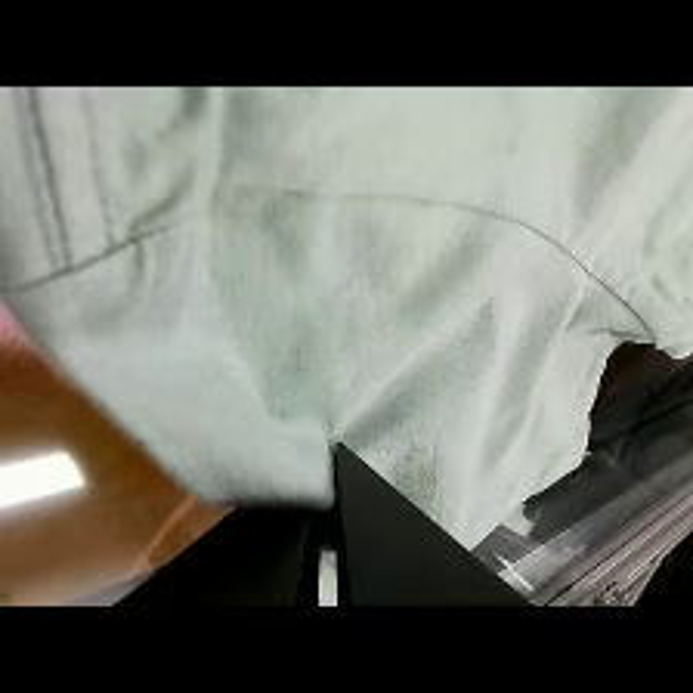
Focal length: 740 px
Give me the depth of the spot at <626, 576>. 21.9 in
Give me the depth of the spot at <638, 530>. 22.3 in
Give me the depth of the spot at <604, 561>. 21.0 in
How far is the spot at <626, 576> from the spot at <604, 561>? 1.5 in
